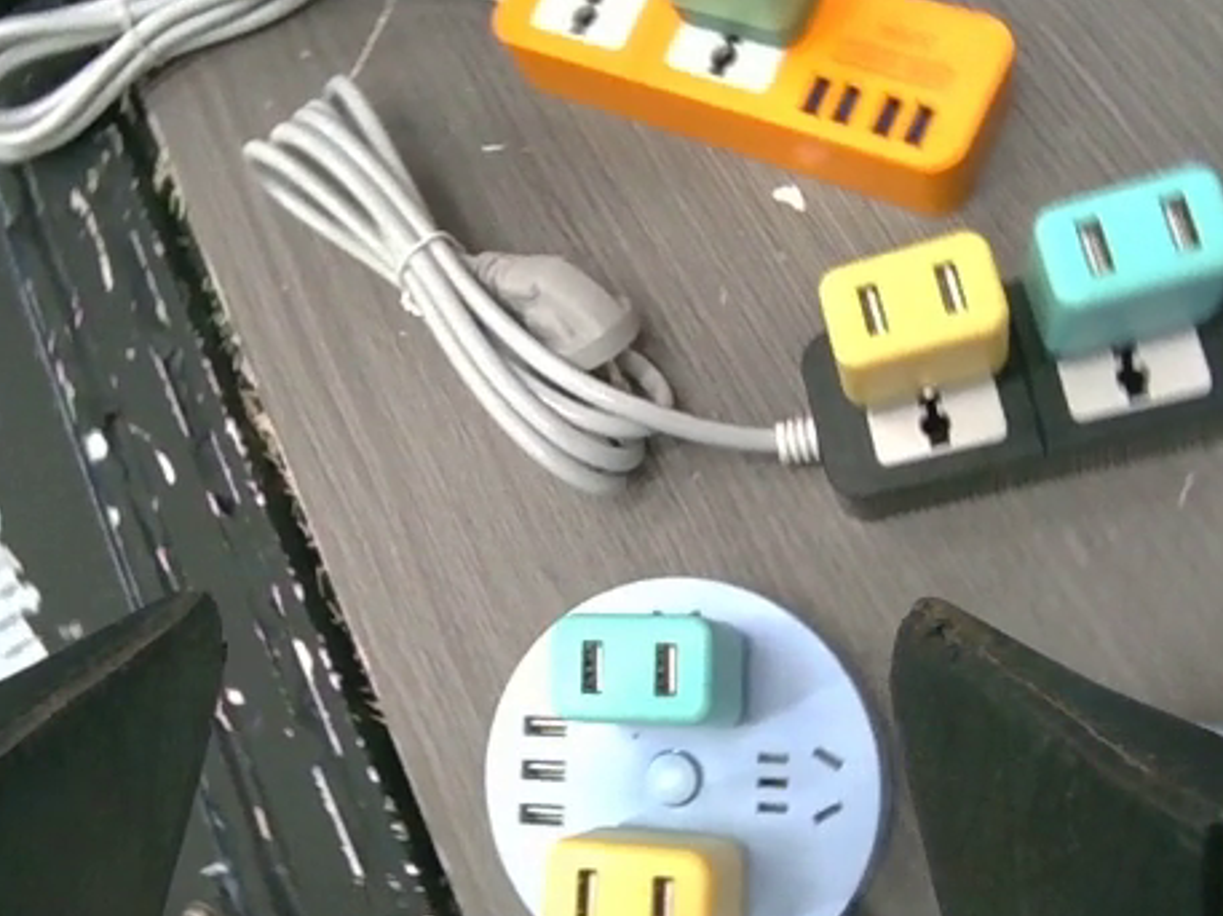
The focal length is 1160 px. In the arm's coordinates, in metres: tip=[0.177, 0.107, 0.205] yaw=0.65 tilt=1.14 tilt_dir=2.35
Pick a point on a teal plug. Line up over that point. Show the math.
Teal plug: pixel (643, 668)
Going straight down, the gripper lands at: (708, 690)
Error right in the picture ≈ -0.016 m
Error up in the picture ≈ 0.006 m
Picture right, in the arm's axes = (cos(yaw), sin(yaw)) = (cos(0.65), sin(0.65)) = (0.796, 0.605)
Picture up, in the arm's axes = (-sin(yaw), cos(yaw)) = (-0.605, 0.796)
Move = error right × picture right + error up × picture up = -0.016 × (0.796, 0.605) + 0.006 × (-0.605, 0.796) = (-0.016, -0.005) m
Goal = tip + move = (0.177, 0.107) + (-0.016, -0.005) = (0.161, 0.102) m
Distance to move = √((-0.016)² + (-0.005)²) = 0.017 m
Lined up before the move (within 0.02 m)? 0.017 < 0.02, so yes
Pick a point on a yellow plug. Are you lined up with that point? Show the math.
Yellow plug: pixel (911, 301)
Going straight down, the gripper lands at: (708, 690)
Error right in the picture ≈ 0.051 m
Error up in the picture ≈ 0.087 m
Picture right, in the arm's axes = (cos(yaw), sin(yaw)) = (cos(0.65), sin(0.65)) = (0.796, 0.605)
Picture up, in the arm's axes = (-sin(yaw), cos(yaw)) = (-0.605, 0.796)
Move = error right × picture right + error up × picture up = 0.051 × (0.796, 0.605) + 0.087 × (-0.605, 0.796) = (-0.012, 0.100) m
Goal = tip + move = (0.177, 0.107) + (-0.012, 0.100) = (0.165, 0.207) m
Distance to move = √((-0.012)² + 0.100²) = 0.101 m
Lined up (within 0.02 m)? 0.101 ≥ 0.02, so no
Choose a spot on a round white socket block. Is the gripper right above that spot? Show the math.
Round white socket block: pixel (769, 783)
Going straight down, the gripper lands at: (708, 690)
Error right in the picture ≈ 0.007 m
Error up in the picture ≈ -0.020 m
Picture right, in the arm's axes = (cos(yaw), sin(yaw)) = (cos(0.65), sin(0.65)) = (0.796, 0.605)
Picture up, in the arm's axes = (-sin(yaw), cos(yaw)) = (-0.605, 0.796)
Move = error right × picture right + error up × picture up = 0.007 × (0.796, 0.605) + (-0.020) × (-0.605, 0.796) = (0.018, -0.012) m
Goal = tip + move = (0.177, 0.107) + (0.018, -0.012) = (0.195, 0.095) m
Distance to move = √(0.018² + (-0.012)²) = 0.022 m
Lined up (within 0.02 m)? 0.022 ≥ 0.02, so no
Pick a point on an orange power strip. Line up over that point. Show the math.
Orange power strip: pixel (863, 105)
Going straight down, the gripper lands at: (708, 690)
Error right in the picture ≈ 0.044 m
Error up in the picture ≈ 0.165 m
Picture right, in the arm's axes = (cos(yaw), sin(yaw)) = (cos(0.65), sin(0.65)) = (0.796, 0.605)
Picture up, in the arm's axes = (-sin(yaw), cos(yaw)) = (-0.605, 0.796)
Move = error right × picture right + error up × picture up = 0.044 × (0.796, 0.605) + 0.165 × (-0.605, 0.796) = (-0.065, 0.158) m
Goal = tip + move = (0.177, 0.107) + (-0.065, 0.158) = (0.112, 0.265) m
Distance to move = √((-0.065)² + 0.158²) = 0.171 m
Lined up before the move (within 0.02 m)? 0.171 ≥ 0.02, so no
